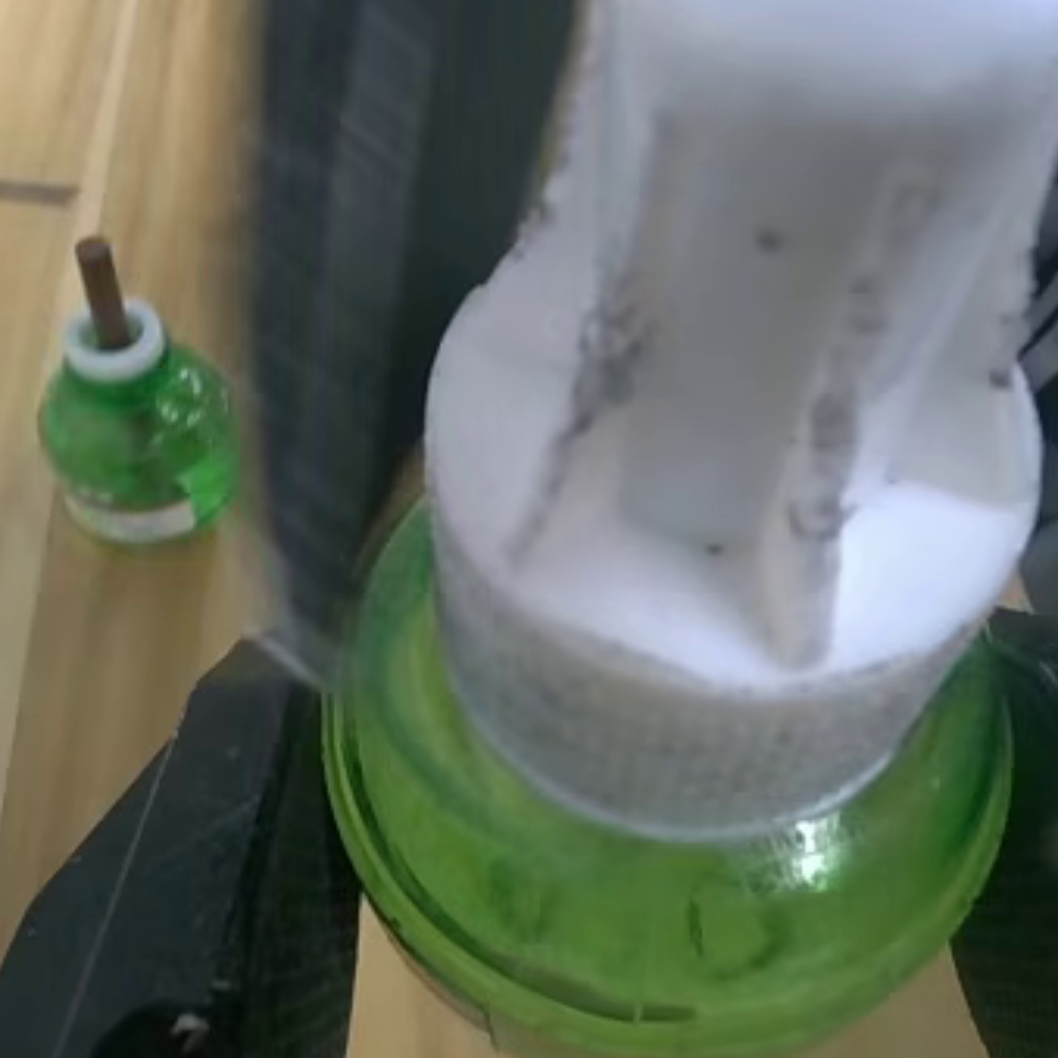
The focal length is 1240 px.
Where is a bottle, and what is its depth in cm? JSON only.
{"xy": [669, 744], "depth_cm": 5.9}
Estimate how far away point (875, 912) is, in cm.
6.4
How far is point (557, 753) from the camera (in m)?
0.06
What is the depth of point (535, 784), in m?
0.07
